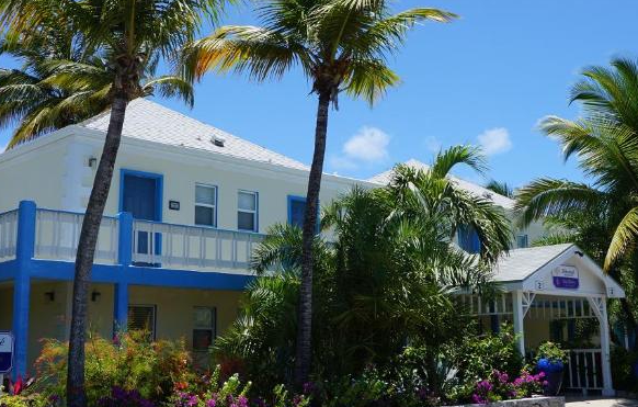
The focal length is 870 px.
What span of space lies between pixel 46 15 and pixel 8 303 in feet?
30.6

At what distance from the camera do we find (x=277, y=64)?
15.0 m

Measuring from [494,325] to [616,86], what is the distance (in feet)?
23.1

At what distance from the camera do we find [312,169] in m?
14.4

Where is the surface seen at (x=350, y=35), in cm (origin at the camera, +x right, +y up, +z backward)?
(51, 275, -1412)

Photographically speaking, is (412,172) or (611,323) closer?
(412,172)

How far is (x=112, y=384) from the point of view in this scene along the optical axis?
12.3 m

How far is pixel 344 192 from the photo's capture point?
22389 millimetres

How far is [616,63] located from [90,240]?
47.7 ft

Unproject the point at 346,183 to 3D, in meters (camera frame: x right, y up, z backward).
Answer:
(0.72, 0.52, -22.54)

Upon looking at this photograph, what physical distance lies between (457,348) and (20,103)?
66.1 ft

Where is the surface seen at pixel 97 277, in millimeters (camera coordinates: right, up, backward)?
(-3911, -1289, -15284)

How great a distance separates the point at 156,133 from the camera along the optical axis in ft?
64.6

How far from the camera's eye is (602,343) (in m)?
20.3

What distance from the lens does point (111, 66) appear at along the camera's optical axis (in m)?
12.6

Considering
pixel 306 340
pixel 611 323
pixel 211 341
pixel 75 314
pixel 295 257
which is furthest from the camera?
pixel 611 323

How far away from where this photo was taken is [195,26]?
504 inches

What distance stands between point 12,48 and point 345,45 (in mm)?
5416

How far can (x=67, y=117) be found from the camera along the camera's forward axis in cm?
2914

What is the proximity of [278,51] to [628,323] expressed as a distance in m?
14.6

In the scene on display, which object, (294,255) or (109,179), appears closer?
(109,179)

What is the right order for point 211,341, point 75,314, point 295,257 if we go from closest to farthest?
point 75,314 < point 295,257 < point 211,341
